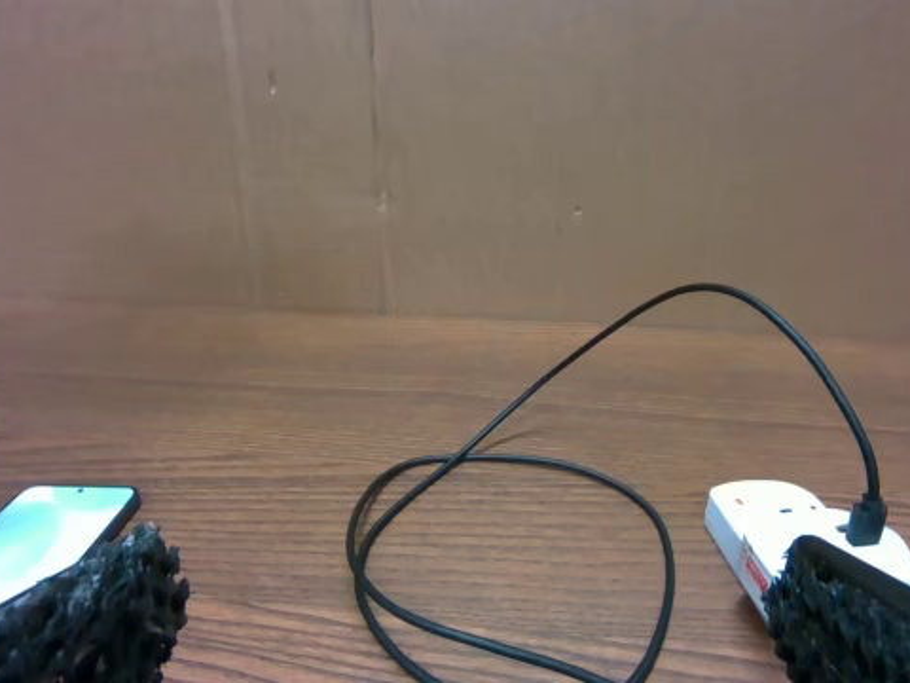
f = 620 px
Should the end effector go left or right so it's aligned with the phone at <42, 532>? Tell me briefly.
The answer is left.
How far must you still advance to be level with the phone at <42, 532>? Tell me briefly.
Roughly 19.5 centimeters ahead of the tips.
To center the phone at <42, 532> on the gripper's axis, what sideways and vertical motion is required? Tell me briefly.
Move 25.2 centimeters to the left and 17.1 centimeters down.
